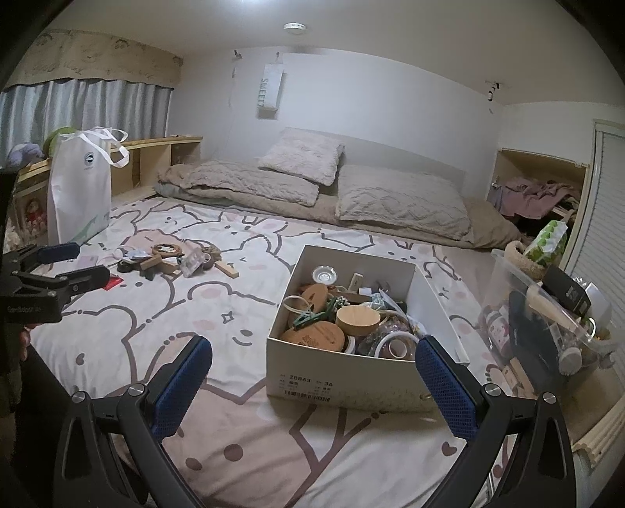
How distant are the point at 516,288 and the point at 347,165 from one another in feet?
3.550

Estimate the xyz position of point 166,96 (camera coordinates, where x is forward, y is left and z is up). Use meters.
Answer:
(1.072, 0.996, 1.159)

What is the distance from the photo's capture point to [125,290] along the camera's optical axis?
17.03 inches

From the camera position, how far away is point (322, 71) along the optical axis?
3.444ft

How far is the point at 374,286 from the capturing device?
21.14 inches

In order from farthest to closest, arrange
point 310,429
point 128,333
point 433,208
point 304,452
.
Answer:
point 433,208
point 128,333
point 310,429
point 304,452

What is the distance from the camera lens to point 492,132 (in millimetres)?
1066

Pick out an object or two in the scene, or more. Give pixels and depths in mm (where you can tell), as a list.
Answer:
- white cardboard box [336,375]: 265 mm
- wooden ring [166,249]
- white tote bag [79,186]

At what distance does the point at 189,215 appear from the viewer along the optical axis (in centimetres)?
87.2

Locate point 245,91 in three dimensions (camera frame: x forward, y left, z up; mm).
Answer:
(1136, 420, 1086)

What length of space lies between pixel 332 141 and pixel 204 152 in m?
0.843

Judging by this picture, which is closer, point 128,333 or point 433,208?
point 128,333

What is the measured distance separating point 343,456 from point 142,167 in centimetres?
156.8

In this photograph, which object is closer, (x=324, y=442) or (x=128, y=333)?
(x=324, y=442)

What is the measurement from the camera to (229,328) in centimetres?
41.0

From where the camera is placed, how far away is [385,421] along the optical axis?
0.277 m

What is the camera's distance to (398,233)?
1.008 metres

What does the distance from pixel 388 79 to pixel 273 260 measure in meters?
1.261
